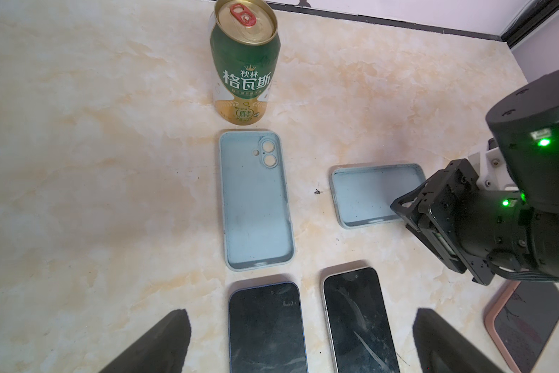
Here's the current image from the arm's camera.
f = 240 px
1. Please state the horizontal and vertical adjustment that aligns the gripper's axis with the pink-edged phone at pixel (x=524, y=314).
To center the pink-edged phone at pixel (x=524, y=314) on the tool axis, the gripper moves 302 millimeters to the right and 196 millimeters down.
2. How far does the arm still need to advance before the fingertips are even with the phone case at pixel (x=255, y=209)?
The phone case at pixel (x=255, y=209) is 169 millimeters ahead.
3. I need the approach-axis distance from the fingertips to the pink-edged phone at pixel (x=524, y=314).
148 millimeters.
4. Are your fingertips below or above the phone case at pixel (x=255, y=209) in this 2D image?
In the 2D image, the fingertips are below the phone case at pixel (x=255, y=209).
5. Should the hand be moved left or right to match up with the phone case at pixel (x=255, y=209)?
Left, as far as I can tell.
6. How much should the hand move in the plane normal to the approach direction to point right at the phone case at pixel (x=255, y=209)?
In the gripper's frame, pointing the fingers straight at the phone case at pixel (x=255, y=209) calls for a shift of 48 millimeters to the left and 53 millimeters down.
